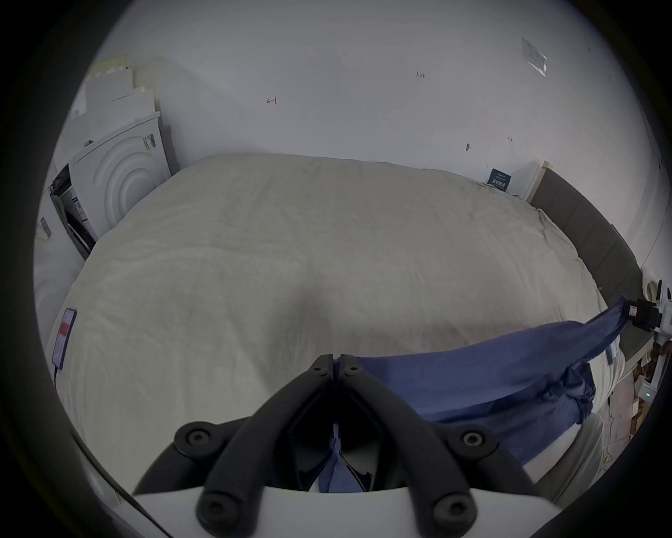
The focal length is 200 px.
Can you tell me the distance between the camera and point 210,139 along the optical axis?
75.3 centimetres

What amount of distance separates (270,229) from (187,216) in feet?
0.846

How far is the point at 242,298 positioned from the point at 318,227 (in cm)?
21.4

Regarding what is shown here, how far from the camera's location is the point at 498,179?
854 millimetres

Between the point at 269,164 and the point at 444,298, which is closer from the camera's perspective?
the point at 444,298

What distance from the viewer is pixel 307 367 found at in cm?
23.2

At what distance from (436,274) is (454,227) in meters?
0.221

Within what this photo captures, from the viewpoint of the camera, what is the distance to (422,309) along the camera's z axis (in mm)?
301

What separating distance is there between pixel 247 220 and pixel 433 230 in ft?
1.458

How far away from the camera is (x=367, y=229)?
1.390 feet

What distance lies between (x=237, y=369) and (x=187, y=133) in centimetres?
120.1

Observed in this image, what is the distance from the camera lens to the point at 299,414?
0.059 m

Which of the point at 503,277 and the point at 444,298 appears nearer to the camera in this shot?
the point at 444,298

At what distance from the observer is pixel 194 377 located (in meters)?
0.195

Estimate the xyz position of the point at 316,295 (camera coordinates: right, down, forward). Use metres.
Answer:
(-0.030, 0.040, 0.302)

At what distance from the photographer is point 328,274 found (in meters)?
0.330

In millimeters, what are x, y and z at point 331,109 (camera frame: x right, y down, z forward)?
(-23, -713, 694)

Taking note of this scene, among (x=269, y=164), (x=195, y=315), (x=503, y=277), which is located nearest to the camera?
(x=195, y=315)

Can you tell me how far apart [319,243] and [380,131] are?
746mm

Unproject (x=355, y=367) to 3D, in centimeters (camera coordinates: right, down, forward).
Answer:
(0.9, 4.9, 9.2)

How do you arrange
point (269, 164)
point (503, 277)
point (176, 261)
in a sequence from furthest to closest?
point (269, 164) → point (503, 277) → point (176, 261)

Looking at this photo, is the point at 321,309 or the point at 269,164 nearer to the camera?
the point at 321,309

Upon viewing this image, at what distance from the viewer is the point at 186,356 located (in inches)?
8.31
